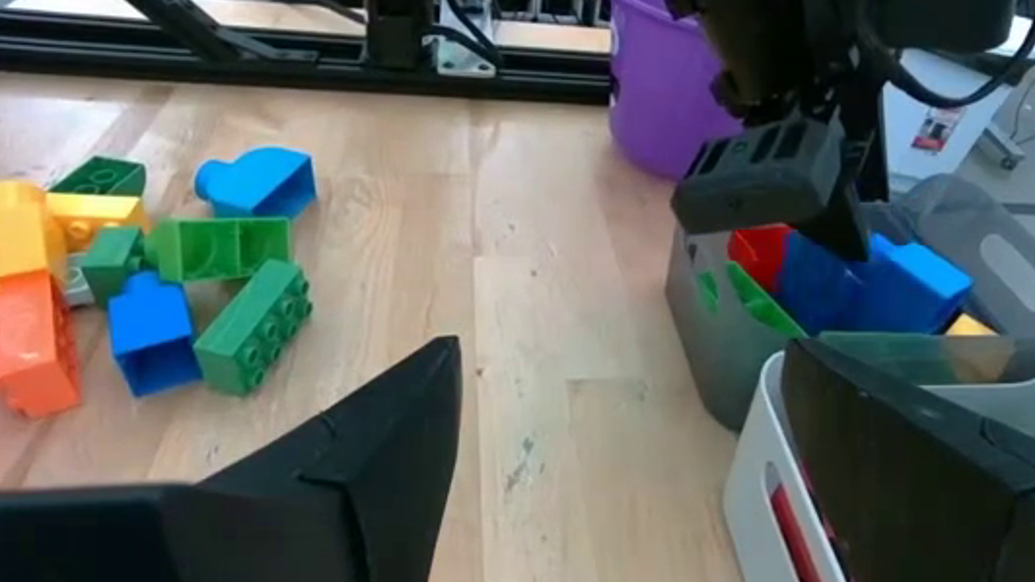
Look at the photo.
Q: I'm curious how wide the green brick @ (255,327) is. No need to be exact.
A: Approximately 3 centimetres.
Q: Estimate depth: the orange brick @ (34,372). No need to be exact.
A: Approximately 26 centimetres.
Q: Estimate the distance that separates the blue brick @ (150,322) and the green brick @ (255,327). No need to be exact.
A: Approximately 4 centimetres.
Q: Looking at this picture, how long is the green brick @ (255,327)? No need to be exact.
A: Approximately 7 centimetres.
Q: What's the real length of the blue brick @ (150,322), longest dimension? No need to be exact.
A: Approximately 6 centimetres.
